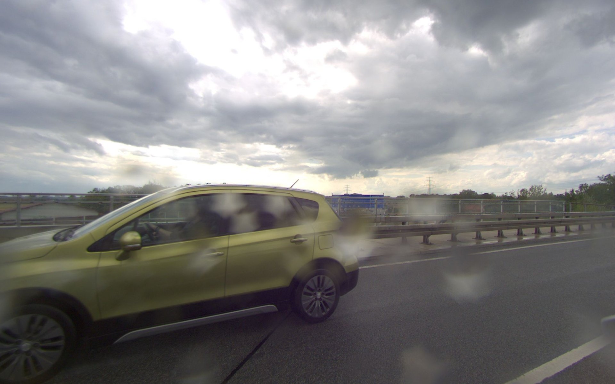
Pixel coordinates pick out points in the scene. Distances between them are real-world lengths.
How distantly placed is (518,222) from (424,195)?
3.71m

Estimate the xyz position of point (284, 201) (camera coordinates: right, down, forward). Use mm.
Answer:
(-293, 74, 3660)

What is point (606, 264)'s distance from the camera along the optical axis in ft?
23.7

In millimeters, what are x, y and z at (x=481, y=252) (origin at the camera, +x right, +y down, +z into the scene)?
(4538, 1469, 8350)

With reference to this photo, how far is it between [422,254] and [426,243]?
3.97ft

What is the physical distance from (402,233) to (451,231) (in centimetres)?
665

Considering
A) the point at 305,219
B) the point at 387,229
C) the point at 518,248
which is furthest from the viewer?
the point at 518,248

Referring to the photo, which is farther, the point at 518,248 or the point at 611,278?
the point at 518,248

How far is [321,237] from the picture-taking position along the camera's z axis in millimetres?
3659

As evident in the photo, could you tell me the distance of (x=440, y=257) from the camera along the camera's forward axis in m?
7.52

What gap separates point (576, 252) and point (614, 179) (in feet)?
284

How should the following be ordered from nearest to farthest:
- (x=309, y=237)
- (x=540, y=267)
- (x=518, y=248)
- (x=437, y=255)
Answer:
(x=309, y=237) < (x=540, y=267) < (x=437, y=255) < (x=518, y=248)

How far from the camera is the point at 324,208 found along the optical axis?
3817mm

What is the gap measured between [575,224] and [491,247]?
31.3 ft

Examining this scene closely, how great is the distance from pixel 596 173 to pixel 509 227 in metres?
92.3

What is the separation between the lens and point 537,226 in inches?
569

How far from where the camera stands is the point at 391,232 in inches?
169

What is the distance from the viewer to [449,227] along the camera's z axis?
9.60 meters

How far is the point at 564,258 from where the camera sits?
7814mm

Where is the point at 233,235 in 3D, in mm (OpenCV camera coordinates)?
(-774, 397, 3199)

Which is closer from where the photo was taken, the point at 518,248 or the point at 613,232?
the point at 518,248

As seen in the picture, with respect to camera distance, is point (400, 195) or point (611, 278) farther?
point (400, 195)

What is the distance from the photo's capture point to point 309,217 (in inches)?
154
